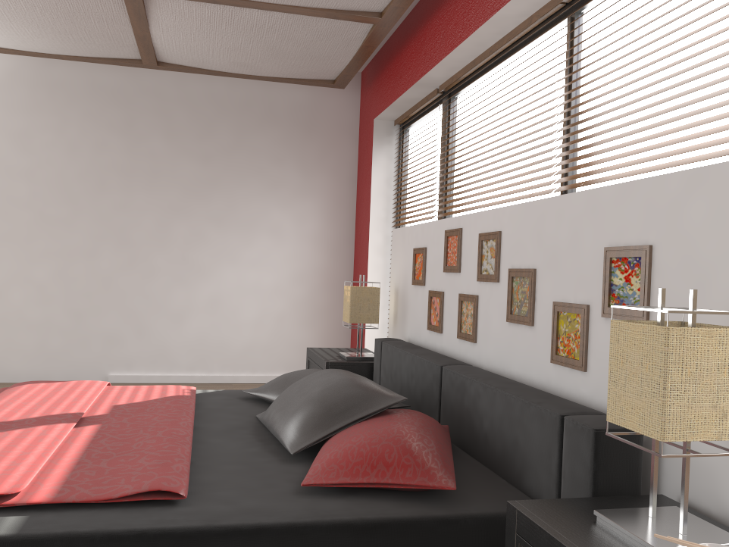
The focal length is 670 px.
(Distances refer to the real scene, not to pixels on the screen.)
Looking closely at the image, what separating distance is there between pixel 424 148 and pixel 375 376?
5.85ft

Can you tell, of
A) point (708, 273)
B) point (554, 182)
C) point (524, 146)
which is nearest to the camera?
point (708, 273)

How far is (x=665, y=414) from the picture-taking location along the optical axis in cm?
123

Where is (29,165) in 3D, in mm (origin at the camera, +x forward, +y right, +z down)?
(5028, -2507, -809)

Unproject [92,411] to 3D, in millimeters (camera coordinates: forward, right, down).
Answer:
(2617, -1065, 541)

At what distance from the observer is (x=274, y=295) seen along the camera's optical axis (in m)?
5.46

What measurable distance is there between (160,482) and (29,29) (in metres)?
3.45

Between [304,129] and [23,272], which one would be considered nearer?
[23,272]

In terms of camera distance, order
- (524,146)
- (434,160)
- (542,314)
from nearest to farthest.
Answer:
1. (542,314)
2. (524,146)
3. (434,160)

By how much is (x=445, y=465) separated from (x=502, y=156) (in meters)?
1.98

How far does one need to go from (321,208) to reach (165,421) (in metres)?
3.31

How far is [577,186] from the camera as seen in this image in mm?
2597

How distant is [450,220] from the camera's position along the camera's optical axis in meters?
3.17

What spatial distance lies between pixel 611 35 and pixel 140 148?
3774 millimetres

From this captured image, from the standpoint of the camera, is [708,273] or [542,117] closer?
[708,273]

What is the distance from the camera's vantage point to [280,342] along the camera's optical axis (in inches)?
216

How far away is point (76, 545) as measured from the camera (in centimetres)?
150

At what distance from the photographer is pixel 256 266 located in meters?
5.43

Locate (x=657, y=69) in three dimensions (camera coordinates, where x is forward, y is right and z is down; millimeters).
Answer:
(2207, 957, -667)

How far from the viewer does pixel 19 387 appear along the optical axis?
9.59 feet

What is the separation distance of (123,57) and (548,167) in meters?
3.33

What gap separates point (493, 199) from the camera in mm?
3517

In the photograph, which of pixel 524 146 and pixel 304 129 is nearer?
pixel 524 146
